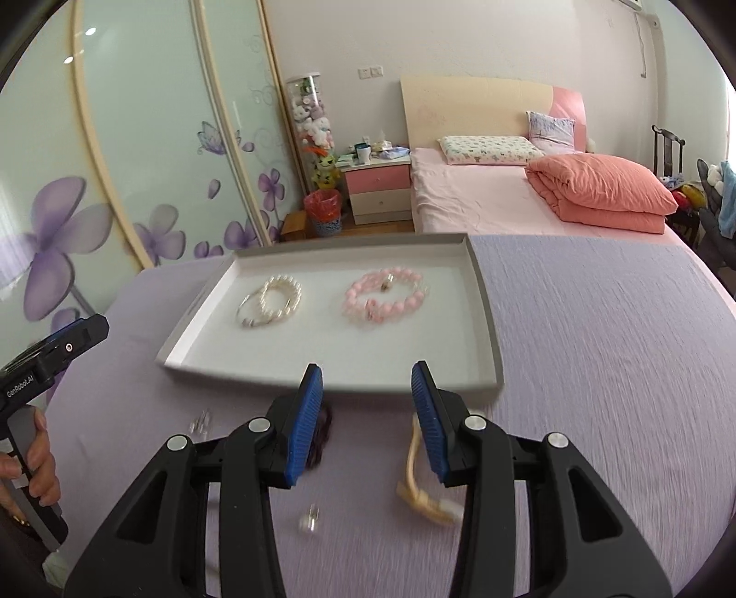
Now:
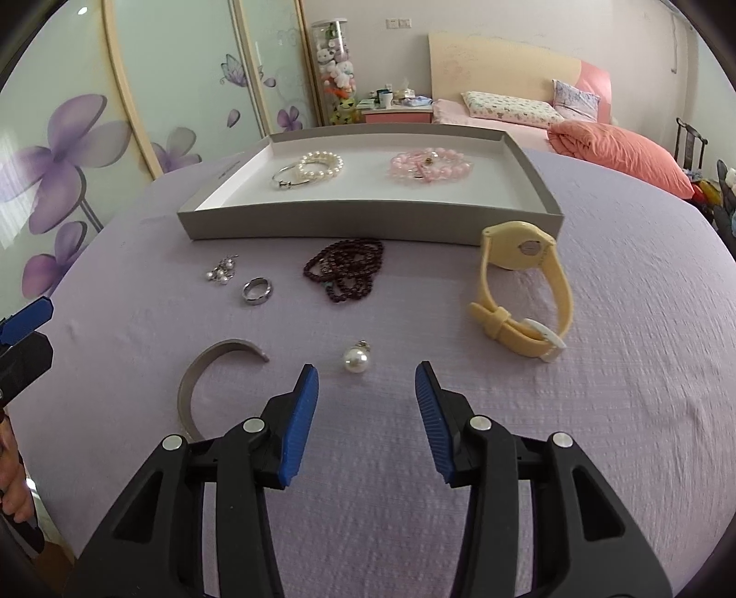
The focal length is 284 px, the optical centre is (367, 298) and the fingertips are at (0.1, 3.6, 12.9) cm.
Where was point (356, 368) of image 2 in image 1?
[307, 531]
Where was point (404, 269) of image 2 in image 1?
[350, 436]
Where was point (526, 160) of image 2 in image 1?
[483, 282]
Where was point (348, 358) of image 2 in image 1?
[301, 522]
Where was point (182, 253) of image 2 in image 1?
[168, 393]
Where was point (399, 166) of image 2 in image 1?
[354, 301]
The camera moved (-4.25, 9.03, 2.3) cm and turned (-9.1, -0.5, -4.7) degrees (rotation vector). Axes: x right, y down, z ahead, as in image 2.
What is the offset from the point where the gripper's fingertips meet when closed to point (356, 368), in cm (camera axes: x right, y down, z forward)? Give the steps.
Same point in image 1: (307, 531)
Lens distortion: too large to triangulate
Depth ≈ 13.5 cm
Right of the camera = (x − centre x) × depth / focal length = (356 − 367) × 13.5 / 284 = -0.5 cm
Down from the camera = (y − centre y) × depth / focal length = (368 − 298) × 13.5 / 284 = 3.3 cm
From the fingertips = (right, down, depth) − fingertips = (-0.5, 3.3, 13.5) − (0.1, 3.6, 12.9) = (-0.6, -0.3, 0.6) cm
Between the fingers? maybe
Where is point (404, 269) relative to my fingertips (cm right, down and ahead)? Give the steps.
Same point in image 1: (350, 436)
Lens distortion: too large to triangulate
Depth ≈ 18.3 cm
Right of the camera = (x − centre x) × depth / focal length = (404 − 367) × 18.3 / 284 = 2.4 cm
Down from the camera = (y − centre y) × depth / focal length = (269 − 298) × 18.3 / 284 = -1.9 cm
From the fingertips = (right, down, depth) − fingertips = (2.4, -1.9, 18.3) − (0.1, 3.6, 12.9) = (2.3, -5.5, 5.4) cm
Between the fingers? no
